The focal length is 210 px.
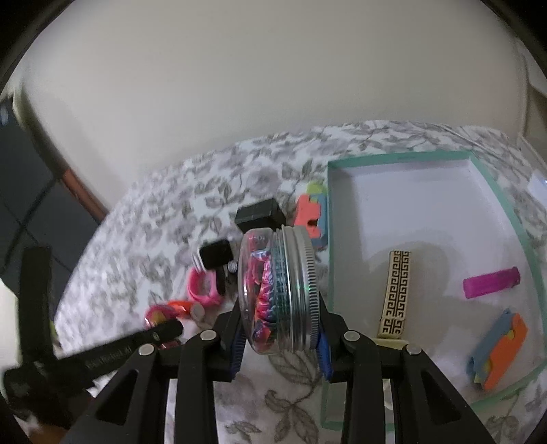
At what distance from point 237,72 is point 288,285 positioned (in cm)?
51.1

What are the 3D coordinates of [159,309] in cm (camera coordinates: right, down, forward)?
(-11.8, 6.9, 17.9)

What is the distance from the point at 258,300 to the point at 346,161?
0.795 feet

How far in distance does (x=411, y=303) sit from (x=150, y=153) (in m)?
0.867

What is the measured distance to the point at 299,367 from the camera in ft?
0.524

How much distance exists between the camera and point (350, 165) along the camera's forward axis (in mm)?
264

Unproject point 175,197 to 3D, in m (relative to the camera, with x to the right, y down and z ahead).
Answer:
(-0.238, -0.102, 0.446)

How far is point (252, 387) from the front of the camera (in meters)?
0.159

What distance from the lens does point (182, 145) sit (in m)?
0.586

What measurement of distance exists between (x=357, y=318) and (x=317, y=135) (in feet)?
1.178

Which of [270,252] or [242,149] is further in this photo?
[242,149]

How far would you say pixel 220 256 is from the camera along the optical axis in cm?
23.5

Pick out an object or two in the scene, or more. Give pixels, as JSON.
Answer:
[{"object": "tray", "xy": [506, 212]}]

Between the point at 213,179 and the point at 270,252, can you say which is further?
the point at 213,179

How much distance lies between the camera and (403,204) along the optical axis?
0.218m

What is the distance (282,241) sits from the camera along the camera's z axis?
95 mm

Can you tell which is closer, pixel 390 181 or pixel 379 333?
pixel 379 333

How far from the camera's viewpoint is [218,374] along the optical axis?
65 millimetres
